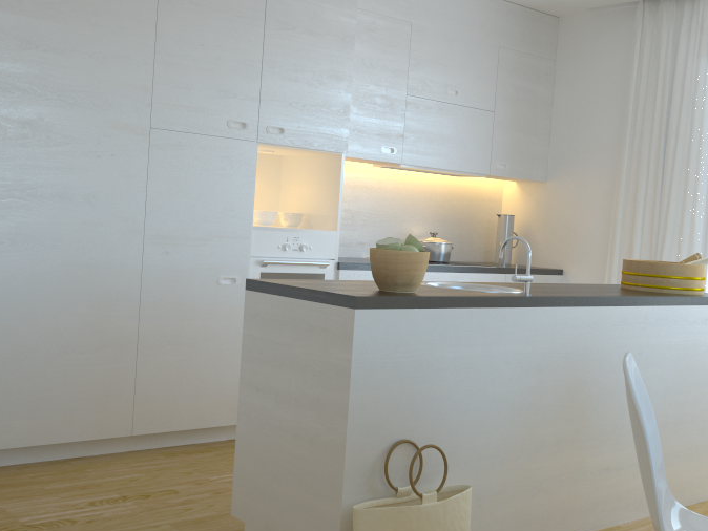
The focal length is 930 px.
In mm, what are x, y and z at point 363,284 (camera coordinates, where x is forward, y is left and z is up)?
(3380, -36, -71)

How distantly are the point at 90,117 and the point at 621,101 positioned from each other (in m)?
3.55

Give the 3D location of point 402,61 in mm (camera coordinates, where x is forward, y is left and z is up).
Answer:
(5578, -293, 1227)

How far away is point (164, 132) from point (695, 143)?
320 cm

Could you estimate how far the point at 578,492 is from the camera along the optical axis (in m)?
3.66

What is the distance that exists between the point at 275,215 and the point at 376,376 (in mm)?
2369

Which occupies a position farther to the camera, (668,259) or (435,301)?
(668,259)

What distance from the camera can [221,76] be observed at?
14.9 ft

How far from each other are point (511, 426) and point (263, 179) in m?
2.60

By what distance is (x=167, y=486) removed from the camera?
3.95 m

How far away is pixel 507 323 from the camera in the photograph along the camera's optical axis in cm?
330

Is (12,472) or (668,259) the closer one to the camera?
(12,472)

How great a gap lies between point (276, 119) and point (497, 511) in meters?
2.35

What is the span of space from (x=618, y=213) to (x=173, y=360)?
309 cm

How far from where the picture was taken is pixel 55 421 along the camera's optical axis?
4.13m

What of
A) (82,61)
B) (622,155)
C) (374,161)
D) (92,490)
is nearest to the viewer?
(92,490)

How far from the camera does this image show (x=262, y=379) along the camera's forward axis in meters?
3.20

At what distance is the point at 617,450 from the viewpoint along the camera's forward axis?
381 cm

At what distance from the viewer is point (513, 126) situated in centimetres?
627

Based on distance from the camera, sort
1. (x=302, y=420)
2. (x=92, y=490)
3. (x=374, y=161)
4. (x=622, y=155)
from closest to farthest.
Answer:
1. (x=302, y=420)
2. (x=92, y=490)
3. (x=374, y=161)
4. (x=622, y=155)

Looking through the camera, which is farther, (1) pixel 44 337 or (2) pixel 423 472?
(1) pixel 44 337

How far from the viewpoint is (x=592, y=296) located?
3.63 meters

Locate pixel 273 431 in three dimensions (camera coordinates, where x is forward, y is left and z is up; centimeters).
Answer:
(314, 27, -56)
